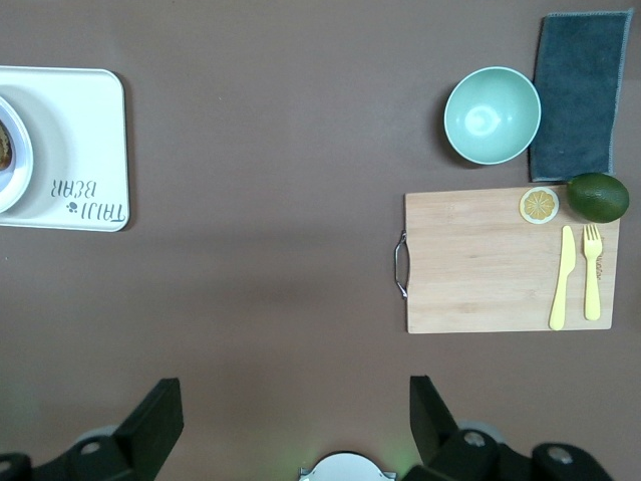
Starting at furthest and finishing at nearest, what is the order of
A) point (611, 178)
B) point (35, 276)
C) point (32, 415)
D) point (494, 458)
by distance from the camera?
point (32, 415) > point (35, 276) > point (611, 178) > point (494, 458)

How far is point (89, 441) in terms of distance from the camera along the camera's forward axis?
10.4cm

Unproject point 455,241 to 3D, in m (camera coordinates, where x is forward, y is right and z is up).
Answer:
(0.624, 0.218, -0.002)

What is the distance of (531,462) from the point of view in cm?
9.9

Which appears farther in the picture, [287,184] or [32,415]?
[32,415]

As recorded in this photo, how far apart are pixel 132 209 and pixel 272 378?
0.39m

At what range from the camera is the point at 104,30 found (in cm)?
62.2

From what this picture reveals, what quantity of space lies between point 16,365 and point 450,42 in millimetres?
963

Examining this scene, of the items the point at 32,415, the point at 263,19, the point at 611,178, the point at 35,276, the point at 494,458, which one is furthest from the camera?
the point at 32,415

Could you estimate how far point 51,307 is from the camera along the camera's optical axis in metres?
0.71

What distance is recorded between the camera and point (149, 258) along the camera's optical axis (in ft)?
2.24

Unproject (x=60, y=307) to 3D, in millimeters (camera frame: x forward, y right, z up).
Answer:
(713, -481, -124)

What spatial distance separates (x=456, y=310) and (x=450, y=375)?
0.12m

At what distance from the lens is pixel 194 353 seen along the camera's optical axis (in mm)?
708

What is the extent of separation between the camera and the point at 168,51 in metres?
0.62

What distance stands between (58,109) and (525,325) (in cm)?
86.0

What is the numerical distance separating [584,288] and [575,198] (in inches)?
6.39

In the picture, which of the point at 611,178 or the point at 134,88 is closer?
the point at 611,178

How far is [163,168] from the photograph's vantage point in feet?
2.14

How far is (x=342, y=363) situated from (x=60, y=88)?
66.6 cm

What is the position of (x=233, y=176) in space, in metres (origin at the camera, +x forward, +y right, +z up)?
(0.644, -0.145, 0.106)

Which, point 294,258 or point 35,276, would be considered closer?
point 294,258

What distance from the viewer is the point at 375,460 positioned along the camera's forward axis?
71.3 cm
